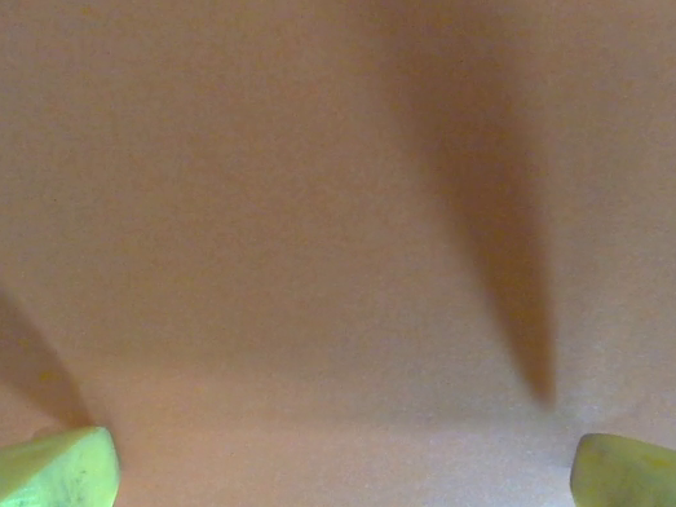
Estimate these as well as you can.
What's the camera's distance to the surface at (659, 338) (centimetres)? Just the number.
8.7

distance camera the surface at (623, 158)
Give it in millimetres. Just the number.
77

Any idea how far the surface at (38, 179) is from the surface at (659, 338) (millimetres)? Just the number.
106

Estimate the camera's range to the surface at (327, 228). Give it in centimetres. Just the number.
8.1

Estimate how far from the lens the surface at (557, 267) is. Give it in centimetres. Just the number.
8.3

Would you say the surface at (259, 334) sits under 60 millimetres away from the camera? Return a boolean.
False

